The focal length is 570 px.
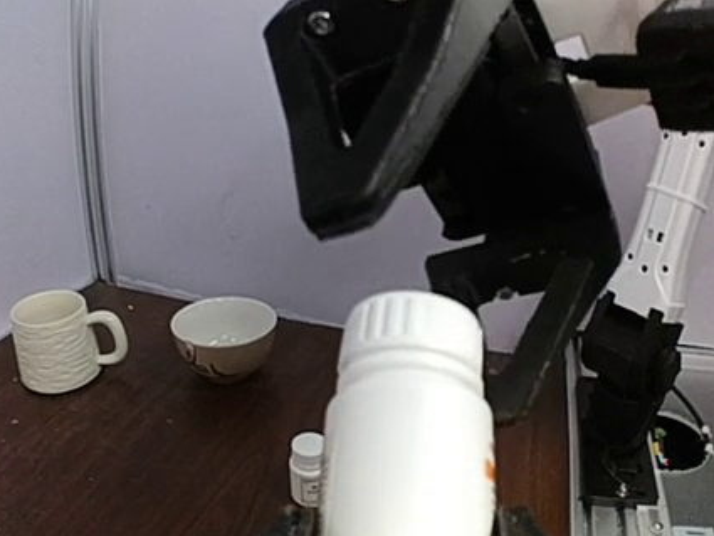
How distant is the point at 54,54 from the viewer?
727 millimetres

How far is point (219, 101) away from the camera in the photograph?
74.6 centimetres

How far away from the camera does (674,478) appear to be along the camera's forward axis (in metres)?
0.45

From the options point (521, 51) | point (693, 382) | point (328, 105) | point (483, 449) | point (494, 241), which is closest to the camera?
point (483, 449)

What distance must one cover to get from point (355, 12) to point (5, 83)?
2.399ft

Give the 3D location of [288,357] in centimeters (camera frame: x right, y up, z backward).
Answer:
(-8.2, -10.5, -66.0)

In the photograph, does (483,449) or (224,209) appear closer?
(483,449)

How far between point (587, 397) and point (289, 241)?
1.452 ft

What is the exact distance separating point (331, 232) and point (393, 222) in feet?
2.08

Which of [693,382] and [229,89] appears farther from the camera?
[229,89]

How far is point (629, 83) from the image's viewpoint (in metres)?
0.14

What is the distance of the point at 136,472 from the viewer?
46.5 centimetres

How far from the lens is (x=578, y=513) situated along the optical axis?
16.59 inches

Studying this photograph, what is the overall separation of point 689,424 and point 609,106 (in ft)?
1.60

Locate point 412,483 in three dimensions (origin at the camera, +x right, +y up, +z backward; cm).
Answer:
(0.8, -3.4, -8.5)

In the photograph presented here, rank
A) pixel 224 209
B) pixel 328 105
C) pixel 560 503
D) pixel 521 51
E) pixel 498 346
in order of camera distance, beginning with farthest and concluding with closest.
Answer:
1. pixel 224 209
2. pixel 498 346
3. pixel 560 503
4. pixel 521 51
5. pixel 328 105

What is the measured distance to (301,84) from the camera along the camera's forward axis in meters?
0.13

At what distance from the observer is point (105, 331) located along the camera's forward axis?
0.66m

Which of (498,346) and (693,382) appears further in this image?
(498,346)

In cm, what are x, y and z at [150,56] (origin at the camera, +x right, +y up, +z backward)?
(-30.7, 30.6, -75.4)

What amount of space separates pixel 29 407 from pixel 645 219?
640 millimetres

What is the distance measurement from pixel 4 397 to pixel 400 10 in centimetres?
62.1

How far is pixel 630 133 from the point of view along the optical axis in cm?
60.2
